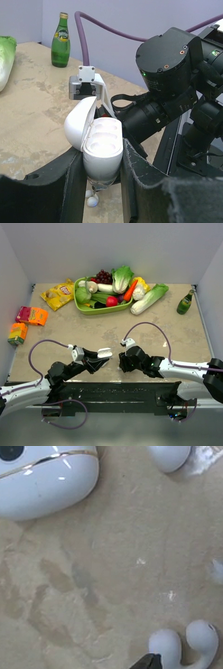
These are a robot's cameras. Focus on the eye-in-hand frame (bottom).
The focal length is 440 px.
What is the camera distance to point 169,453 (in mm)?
168

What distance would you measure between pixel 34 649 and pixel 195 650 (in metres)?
0.08

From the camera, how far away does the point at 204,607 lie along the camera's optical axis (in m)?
0.17

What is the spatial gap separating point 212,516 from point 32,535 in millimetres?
82

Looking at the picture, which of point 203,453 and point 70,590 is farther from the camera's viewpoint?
point 70,590

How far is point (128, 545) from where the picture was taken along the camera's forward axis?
0.620ft

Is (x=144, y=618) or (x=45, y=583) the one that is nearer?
(x=144, y=618)

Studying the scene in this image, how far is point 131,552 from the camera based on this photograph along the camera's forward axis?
0.618 feet

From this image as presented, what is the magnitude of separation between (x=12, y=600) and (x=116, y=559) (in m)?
0.06

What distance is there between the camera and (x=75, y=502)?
0.624ft

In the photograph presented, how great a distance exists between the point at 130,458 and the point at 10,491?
4.8 centimetres

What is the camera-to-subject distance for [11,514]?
192 millimetres

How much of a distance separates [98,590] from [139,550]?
0.084 feet

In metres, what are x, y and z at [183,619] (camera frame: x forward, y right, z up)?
(0.178, 0.029, -0.025)

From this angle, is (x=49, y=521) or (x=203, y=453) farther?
(x=49, y=521)

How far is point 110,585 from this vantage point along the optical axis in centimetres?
19.3

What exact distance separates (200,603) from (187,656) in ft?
0.07

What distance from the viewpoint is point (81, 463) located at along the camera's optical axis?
0.582 ft

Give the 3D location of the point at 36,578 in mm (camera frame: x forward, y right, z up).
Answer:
(209, -32, -10)

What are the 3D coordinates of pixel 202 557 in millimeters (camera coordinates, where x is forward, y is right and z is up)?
(175, 36, 0)

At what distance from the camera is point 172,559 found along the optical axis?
0.592 feet
